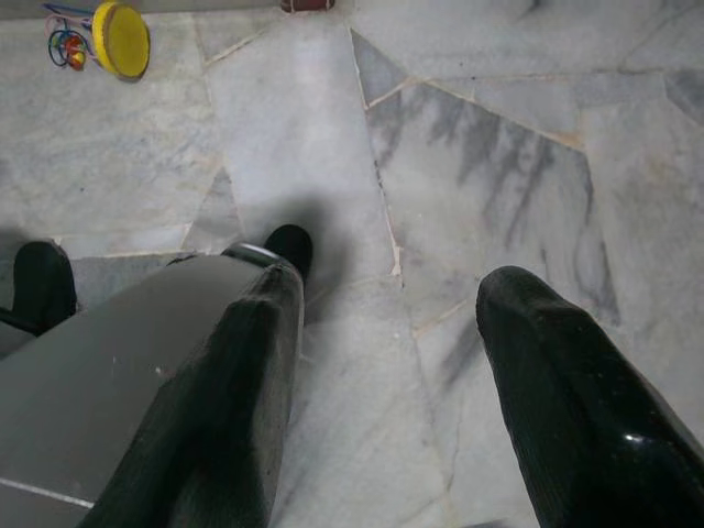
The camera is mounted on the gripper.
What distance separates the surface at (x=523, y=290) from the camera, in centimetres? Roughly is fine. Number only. 9
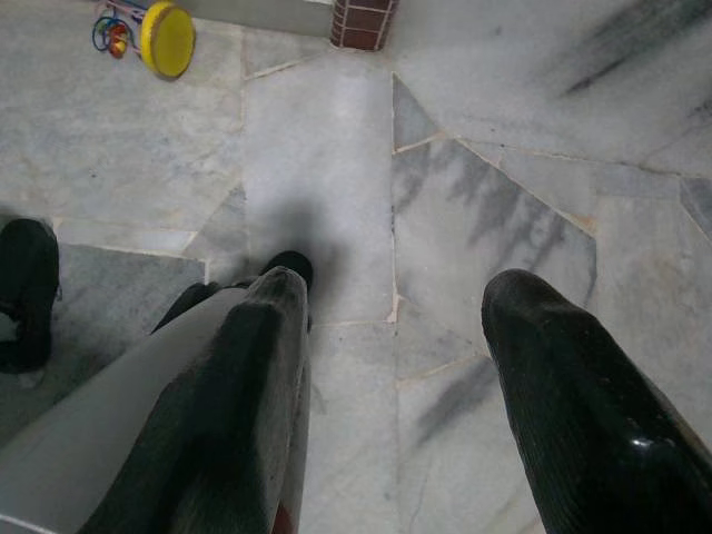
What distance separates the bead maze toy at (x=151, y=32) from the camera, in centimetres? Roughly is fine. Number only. 53
